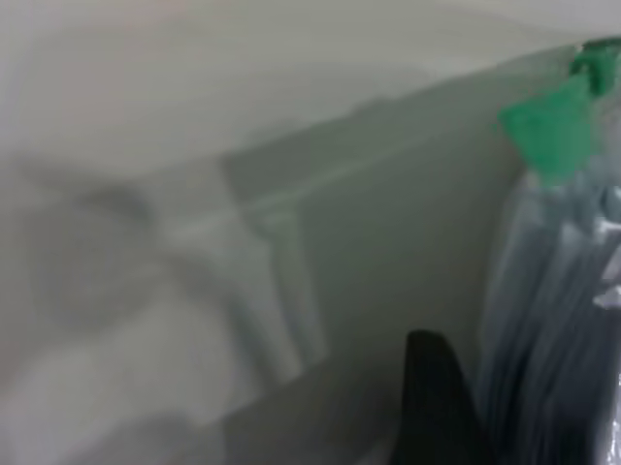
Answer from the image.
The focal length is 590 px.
### How far off is point (106, 401) from point (77, 204)? (in mm) Leave out the unit.
34

### How far off is point (154, 160) from point (139, 122)? (in mm) Leave out the unit.
7

### How far off is point (74, 103) from point (91, 143)? (in mm) Leave out the unit.
7

### Estimate how far from the lens point (113, 180) is. (in mm) Leave out the unit.
107

### Camera distance of point (91, 143)? (in mm) Leave out the unit.
105

